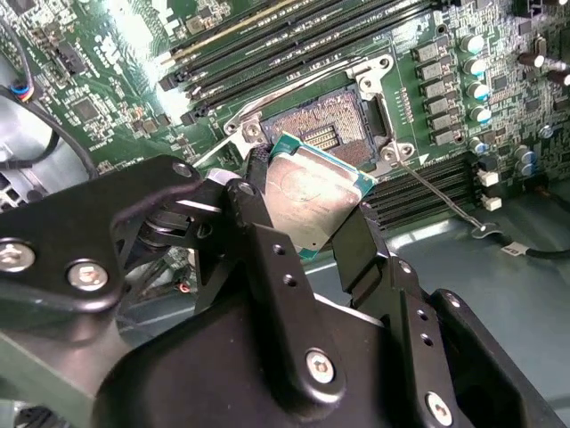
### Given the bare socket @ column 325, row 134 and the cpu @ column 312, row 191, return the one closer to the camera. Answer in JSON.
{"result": "cpu"}

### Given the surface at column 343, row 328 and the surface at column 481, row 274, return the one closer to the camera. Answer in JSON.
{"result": "surface at column 343, row 328"}

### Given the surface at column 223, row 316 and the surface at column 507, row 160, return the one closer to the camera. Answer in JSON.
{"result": "surface at column 223, row 316"}

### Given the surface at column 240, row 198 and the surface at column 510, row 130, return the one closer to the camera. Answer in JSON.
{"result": "surface at column 240, row 198"}

